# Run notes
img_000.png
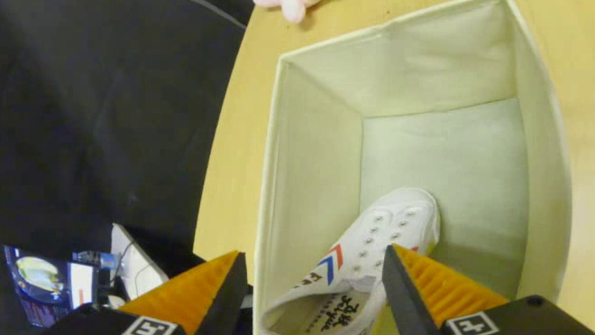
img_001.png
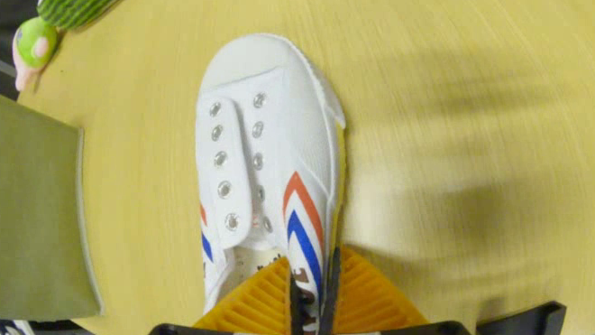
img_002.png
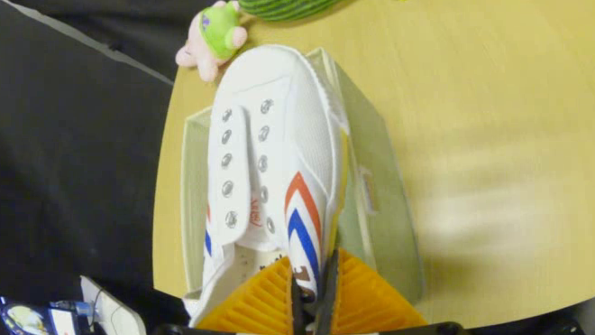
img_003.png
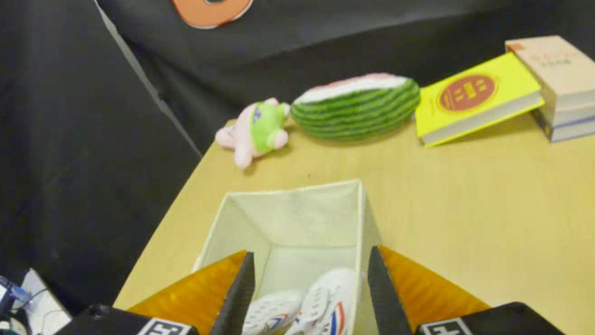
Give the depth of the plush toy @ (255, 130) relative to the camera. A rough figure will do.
65 cm
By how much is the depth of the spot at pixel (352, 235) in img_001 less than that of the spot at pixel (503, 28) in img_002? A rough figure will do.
12 cm
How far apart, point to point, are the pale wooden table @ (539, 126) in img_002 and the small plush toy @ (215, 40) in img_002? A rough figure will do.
59 cm
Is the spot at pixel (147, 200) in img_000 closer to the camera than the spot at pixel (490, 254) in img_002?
no
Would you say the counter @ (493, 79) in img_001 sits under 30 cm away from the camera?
yes
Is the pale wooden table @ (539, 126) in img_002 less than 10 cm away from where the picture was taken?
no
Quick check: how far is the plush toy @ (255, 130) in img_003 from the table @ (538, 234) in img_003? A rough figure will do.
62 cm
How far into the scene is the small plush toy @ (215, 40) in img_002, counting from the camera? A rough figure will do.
52 cm
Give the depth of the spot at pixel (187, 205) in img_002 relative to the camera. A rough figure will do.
27 cm
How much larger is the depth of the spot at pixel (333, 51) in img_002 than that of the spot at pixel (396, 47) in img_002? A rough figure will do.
6 cm
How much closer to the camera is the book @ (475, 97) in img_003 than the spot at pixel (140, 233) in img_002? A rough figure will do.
55 cm
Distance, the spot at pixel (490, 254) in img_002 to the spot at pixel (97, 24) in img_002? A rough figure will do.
111 cm
